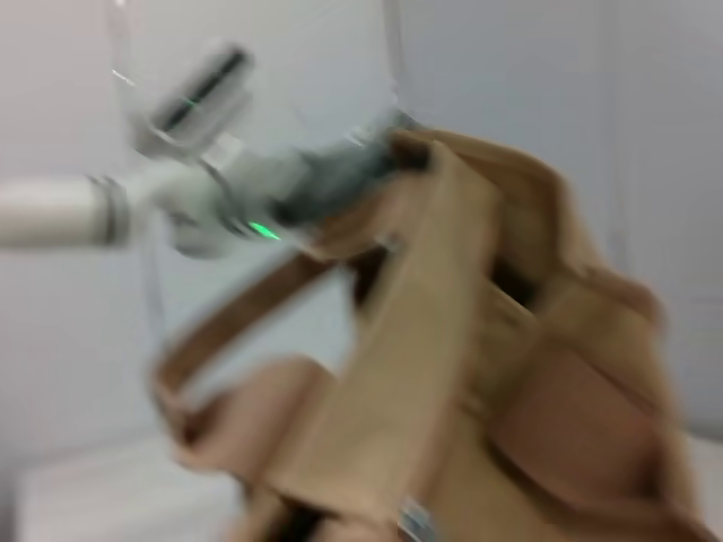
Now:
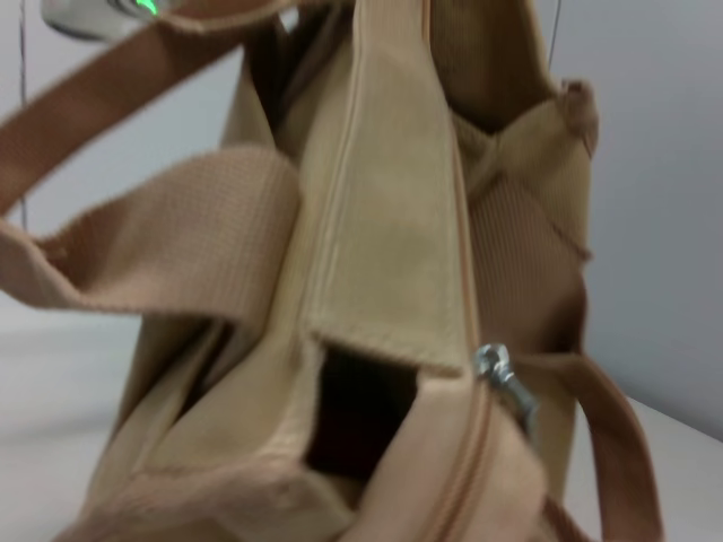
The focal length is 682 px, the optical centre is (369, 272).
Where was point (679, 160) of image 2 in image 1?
out of view
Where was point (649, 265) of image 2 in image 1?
out of view
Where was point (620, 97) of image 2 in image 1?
[690, 174]
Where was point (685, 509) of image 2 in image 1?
out of view
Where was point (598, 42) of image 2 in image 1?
[653, 130]
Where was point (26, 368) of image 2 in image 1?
out of view
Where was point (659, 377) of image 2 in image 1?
out of view
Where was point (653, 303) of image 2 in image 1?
out of view
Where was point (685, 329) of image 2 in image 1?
out of view
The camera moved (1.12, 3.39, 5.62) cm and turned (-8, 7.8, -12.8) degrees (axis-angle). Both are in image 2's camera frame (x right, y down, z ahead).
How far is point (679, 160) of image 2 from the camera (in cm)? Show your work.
Match in image 1: out of view, so can't triangulate
Depth ≈ 62.6 cm
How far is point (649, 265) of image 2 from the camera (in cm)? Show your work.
Match in image 1: out of view, so can't triangulate
Depth ≈ 67.0 cm
